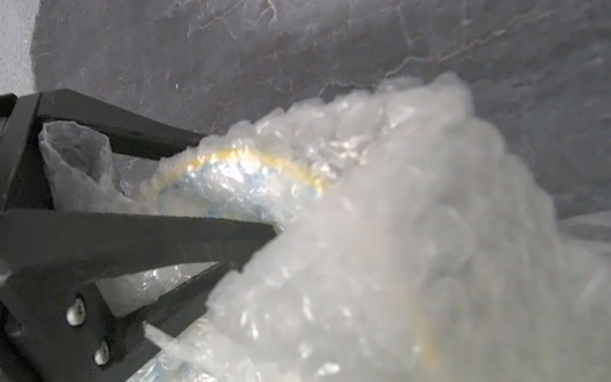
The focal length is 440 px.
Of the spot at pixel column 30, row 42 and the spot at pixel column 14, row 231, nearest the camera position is the spot at pixel column 14, row 231.
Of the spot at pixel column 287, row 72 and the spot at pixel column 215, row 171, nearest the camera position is the spot at pixel column 215, row 171.
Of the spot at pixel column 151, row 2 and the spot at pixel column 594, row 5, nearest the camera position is the spot at pixel column 594, row 5.
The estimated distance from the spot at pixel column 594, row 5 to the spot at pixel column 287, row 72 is 90 mm.
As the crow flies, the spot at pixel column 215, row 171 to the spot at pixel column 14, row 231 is 57 mm.
